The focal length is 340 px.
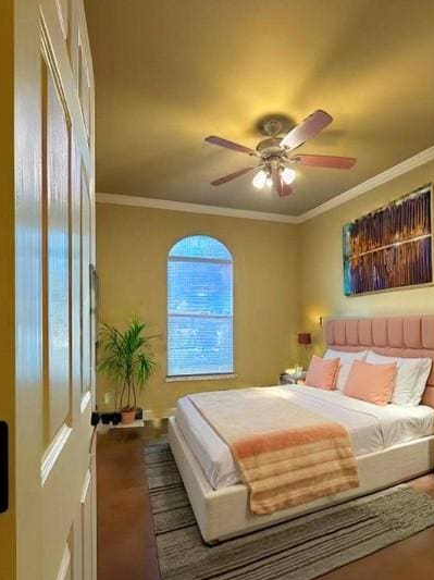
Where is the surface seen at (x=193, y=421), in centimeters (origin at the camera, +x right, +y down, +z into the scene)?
(-19, 108, 265)

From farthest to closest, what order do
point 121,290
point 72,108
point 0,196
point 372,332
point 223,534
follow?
point 121,290, point 372,332, point 223,534, point 72,108, point 0,196

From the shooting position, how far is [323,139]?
3.24 meters

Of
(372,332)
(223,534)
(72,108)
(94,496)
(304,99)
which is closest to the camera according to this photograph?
(72,108)

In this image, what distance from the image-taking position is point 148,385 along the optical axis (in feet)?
14.8

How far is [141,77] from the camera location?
97.7 inches

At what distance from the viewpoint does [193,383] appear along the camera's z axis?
4721 millimetres

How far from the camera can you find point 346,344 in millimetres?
4262

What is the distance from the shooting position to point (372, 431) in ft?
8.16

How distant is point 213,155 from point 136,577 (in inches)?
134

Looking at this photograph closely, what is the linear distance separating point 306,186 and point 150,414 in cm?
358

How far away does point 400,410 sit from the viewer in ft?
9.27

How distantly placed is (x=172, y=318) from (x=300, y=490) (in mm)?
3100

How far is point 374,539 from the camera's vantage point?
73.9 inches

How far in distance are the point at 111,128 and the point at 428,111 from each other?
259 cm

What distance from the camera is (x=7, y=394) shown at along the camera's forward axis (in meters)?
0.35

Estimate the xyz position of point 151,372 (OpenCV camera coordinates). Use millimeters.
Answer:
(-892, 1154, 4544)

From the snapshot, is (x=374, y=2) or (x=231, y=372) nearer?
(x=374, y=2)

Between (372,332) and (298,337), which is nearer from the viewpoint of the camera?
(372,332)

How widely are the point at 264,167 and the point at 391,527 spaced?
2795 mm

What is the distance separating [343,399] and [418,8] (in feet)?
9.40

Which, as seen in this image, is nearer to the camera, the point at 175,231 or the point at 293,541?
the point at 293,541

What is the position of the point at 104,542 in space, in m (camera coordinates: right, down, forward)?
(-0.67, 1.52, 1.90)
